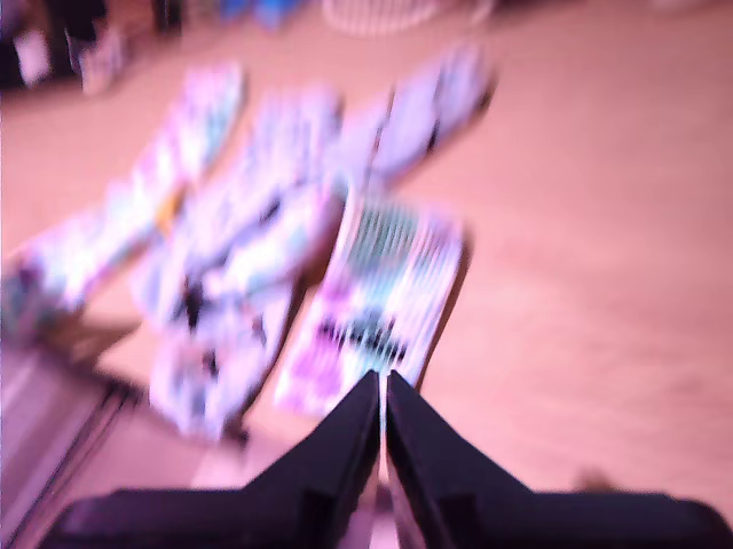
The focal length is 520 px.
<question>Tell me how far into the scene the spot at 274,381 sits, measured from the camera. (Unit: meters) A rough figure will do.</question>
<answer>That's 0.31 meters.</answer>
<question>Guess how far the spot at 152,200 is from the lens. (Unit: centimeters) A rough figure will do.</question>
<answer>Roughly 44 centimeters from the viewpoint.</answer>
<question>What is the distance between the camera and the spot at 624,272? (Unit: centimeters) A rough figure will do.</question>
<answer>Roughly 27 centimeters.</answer>
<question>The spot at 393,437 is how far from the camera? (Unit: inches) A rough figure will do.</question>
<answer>It's roughly 4 inches from the lens.</answer>
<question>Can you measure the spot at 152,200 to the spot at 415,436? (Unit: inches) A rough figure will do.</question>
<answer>About 16 inches apart.</answer>
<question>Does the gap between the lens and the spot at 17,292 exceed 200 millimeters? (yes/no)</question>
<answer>Yes</answer>
